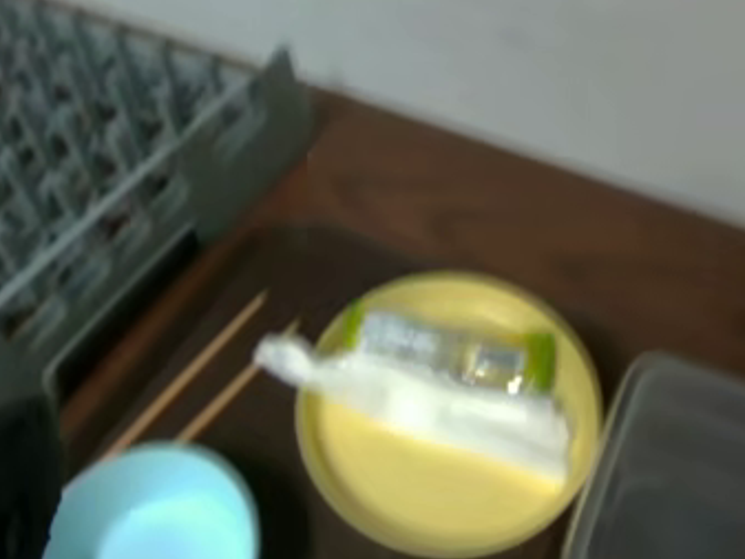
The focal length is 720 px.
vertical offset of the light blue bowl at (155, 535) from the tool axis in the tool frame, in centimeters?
27.3 centimeters down
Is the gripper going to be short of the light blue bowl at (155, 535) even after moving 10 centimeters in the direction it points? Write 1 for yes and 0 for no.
1
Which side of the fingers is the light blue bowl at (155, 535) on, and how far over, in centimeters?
14.5 centimeters to the left
